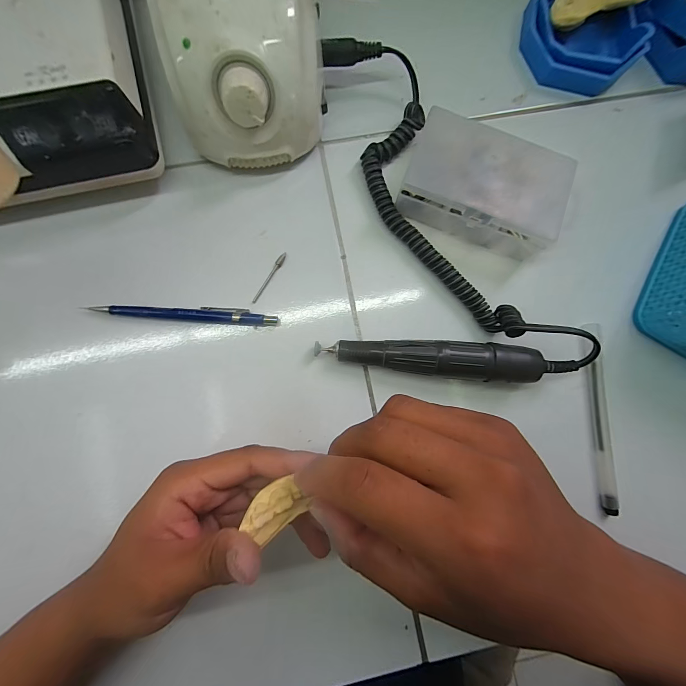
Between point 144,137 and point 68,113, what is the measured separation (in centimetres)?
3.7

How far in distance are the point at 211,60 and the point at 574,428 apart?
0.35 m

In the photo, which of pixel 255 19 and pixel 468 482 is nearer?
pixel 468 482

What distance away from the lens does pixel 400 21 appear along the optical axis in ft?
0.87

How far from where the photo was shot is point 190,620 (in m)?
0.23

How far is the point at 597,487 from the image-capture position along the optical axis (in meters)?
0.23

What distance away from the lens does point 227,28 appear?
0.18 meters

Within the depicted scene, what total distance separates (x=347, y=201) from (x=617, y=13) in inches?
10.47

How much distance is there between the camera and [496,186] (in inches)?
8.67

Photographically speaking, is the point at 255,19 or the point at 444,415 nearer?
the point at 444,415

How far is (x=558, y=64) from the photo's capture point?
0.812 ft

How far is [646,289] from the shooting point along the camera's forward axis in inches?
9.65

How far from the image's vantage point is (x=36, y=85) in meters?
0.17

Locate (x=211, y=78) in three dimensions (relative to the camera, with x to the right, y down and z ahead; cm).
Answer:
(-8.0, -16.1, 18.8)

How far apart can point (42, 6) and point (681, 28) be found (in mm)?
454

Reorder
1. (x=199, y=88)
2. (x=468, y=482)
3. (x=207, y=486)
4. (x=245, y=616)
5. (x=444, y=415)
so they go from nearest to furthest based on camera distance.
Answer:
(x=468, y=482), (x=444, y=415), (x=207, y=486), (x=199, y=88), (x=245, y=616)

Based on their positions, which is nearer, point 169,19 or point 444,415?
point 444,415

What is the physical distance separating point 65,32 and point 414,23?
258 mm

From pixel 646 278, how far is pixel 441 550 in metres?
0.29

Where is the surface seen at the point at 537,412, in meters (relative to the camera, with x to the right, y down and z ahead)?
(0.153, 0.055, 0.243)

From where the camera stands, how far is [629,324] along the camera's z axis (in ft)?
0.80

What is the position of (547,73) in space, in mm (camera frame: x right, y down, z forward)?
(168, -222, 253)

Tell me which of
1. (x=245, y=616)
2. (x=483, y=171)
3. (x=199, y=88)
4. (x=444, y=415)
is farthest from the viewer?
(x=245, y=616)
